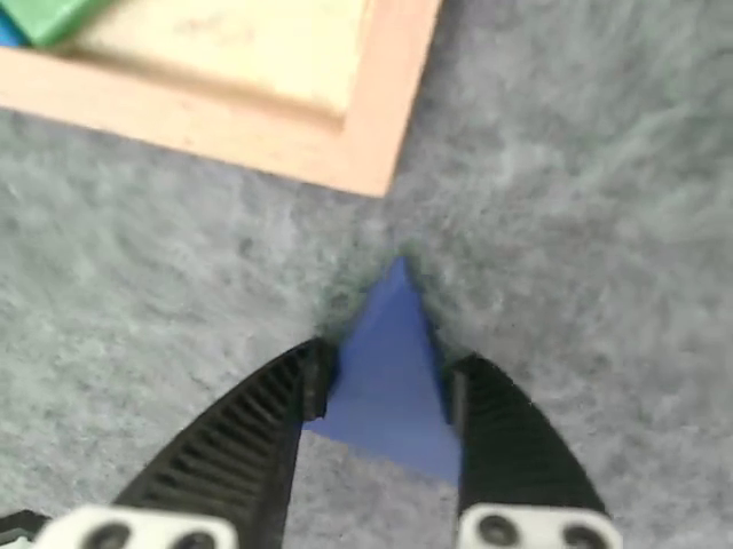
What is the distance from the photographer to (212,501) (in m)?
0.079

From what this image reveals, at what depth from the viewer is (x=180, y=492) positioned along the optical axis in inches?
3.16

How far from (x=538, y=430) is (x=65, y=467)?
0.423 ft

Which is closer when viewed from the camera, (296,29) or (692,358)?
(296,29)

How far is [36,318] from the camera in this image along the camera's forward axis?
11.9 cm

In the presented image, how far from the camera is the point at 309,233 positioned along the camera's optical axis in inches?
4.13

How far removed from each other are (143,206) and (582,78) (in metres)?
0.085

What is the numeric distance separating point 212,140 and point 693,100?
0.269 feet

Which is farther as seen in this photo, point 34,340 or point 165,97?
point 34,340

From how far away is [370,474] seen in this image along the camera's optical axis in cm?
13.8

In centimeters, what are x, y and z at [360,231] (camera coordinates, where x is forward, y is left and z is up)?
(10.4, 0.4, 0.9)

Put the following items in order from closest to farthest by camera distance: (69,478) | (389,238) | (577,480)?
(577,480)
(389,238)
(69,478)

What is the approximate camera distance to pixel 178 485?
0.267 ft

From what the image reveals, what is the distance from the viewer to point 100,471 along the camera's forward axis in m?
0.144

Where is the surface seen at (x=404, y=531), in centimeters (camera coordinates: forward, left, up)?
(14.9, -0.8, -7.4)

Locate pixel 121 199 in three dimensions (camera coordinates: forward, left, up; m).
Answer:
(0.103, 0.051, 0.015)

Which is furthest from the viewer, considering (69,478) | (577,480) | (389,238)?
(69,478)

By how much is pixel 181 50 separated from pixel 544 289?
0.082 metres

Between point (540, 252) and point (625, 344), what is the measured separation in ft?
0.102

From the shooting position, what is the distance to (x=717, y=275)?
0.104 meters

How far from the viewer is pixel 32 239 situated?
109 millimetres

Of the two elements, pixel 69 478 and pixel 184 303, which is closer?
pixel 184 303

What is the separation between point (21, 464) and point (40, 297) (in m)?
0.062
